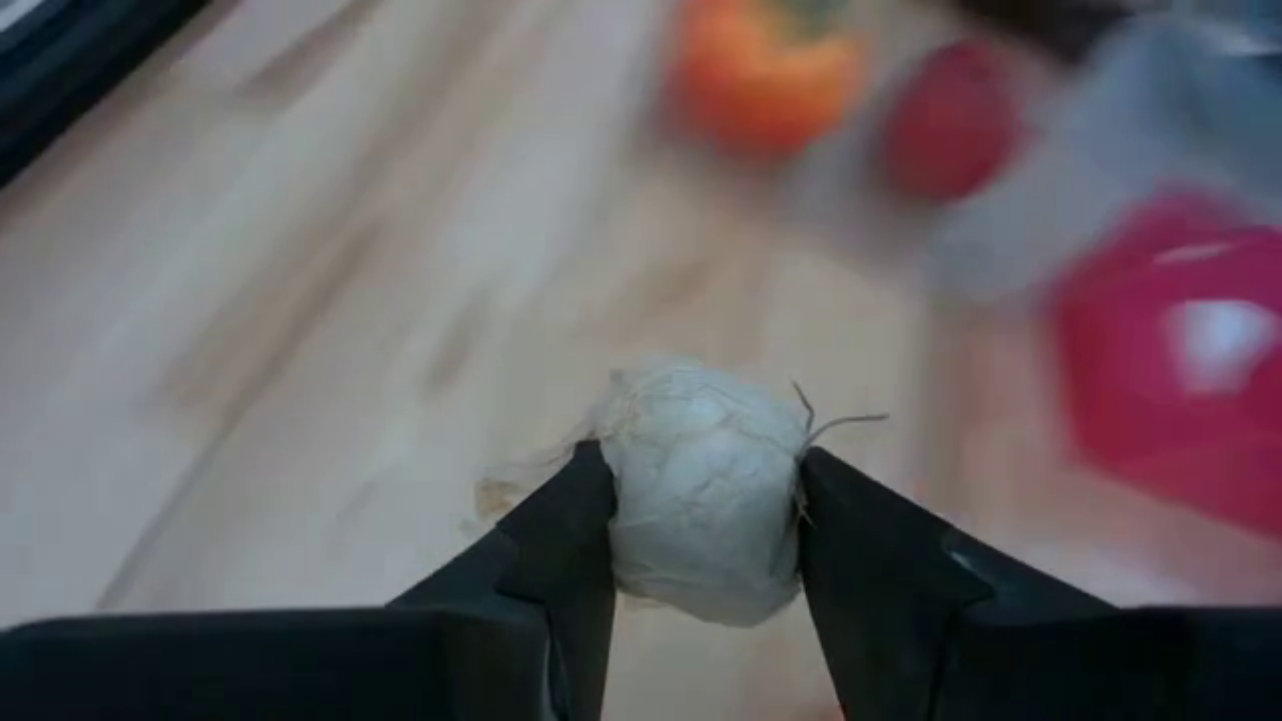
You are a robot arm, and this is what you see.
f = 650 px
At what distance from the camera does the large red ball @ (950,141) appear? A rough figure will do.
29 cm
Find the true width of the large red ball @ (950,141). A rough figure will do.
6 cm
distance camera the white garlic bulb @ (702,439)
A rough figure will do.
10 cm
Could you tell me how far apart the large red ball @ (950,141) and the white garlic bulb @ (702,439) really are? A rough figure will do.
25 cm
